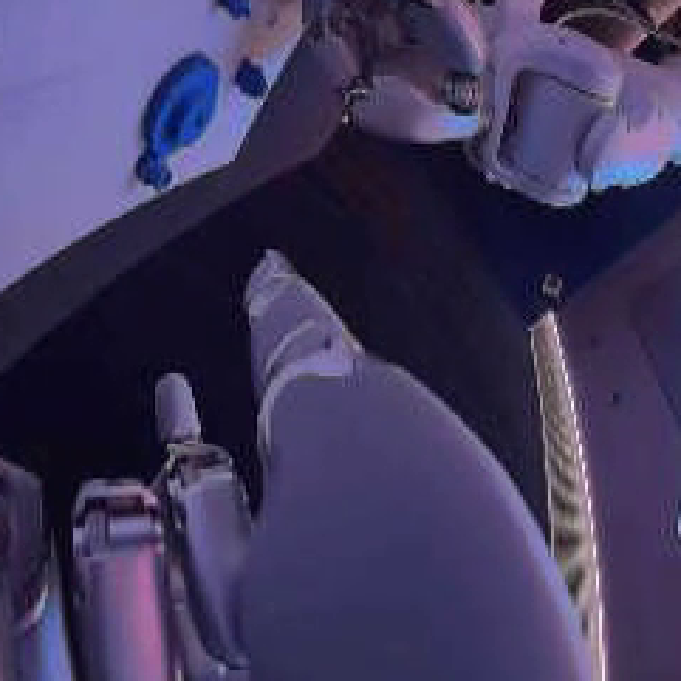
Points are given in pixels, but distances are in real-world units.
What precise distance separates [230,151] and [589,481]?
5.700 ft

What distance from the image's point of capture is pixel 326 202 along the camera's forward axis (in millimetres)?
1410

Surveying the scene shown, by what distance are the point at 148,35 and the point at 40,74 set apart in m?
0.064

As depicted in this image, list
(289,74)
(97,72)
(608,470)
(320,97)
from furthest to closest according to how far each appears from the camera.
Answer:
(608,470) → (320,97) → (289,74) → (97,72)

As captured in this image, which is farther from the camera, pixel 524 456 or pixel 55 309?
pixel 524 456

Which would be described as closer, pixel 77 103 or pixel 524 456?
pixel 77 103

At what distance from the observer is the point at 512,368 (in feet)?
6.503

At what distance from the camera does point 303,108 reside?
50.6cm

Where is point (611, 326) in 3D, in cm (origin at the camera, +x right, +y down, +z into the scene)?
(152.0, -13.2, 189.5)

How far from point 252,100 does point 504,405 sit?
1652mm

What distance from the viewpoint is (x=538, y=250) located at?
2327mm

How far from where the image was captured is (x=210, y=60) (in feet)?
0.723

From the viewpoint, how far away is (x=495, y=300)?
226.3 cm

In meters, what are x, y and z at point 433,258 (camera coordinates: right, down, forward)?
(0.453, -0.326, 1.855)

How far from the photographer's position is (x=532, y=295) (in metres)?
2.393

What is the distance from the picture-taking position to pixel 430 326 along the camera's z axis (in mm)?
1520

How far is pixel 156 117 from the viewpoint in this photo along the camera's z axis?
20.5 cm

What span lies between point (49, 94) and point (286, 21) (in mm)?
210

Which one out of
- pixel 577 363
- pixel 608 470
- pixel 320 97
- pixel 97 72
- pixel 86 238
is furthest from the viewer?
pixel 577 363

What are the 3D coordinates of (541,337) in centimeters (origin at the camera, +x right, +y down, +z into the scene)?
(128.2, -5.9, 230.8)

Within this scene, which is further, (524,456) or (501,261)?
(501,261)

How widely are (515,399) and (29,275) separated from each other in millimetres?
1964

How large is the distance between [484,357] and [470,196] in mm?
995
